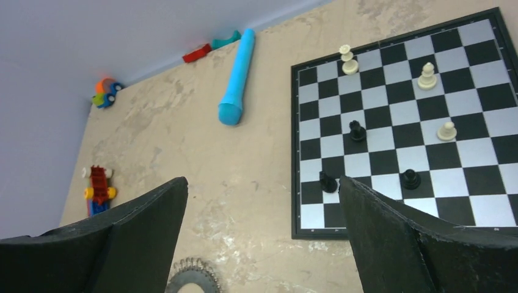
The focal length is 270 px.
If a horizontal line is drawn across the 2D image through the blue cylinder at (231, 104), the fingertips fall below it.
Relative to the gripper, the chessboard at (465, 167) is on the right.
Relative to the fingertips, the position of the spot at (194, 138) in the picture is higher.
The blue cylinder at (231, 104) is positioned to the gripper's left.
